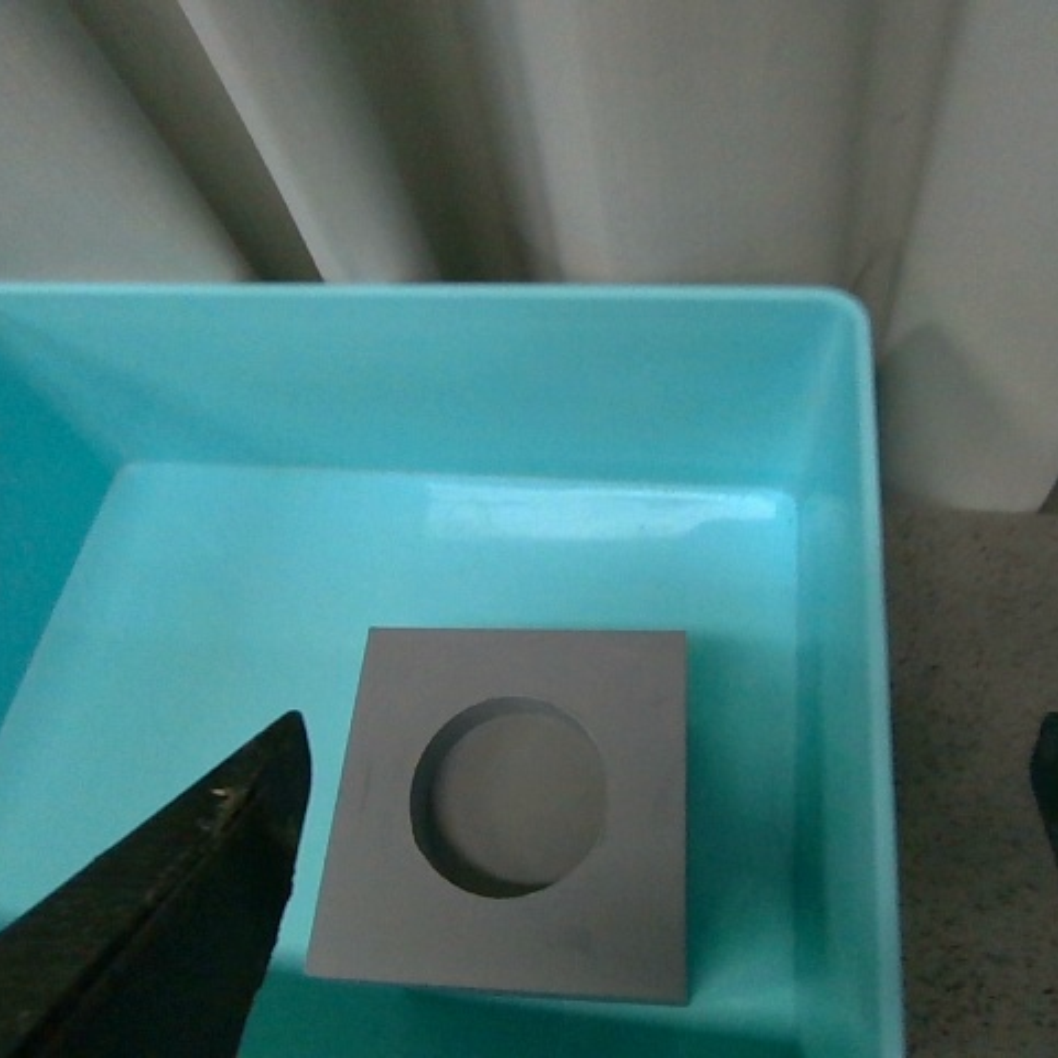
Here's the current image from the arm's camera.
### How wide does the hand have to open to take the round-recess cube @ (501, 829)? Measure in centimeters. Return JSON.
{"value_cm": 8.9}

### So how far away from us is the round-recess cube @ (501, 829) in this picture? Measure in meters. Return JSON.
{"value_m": 0.227}

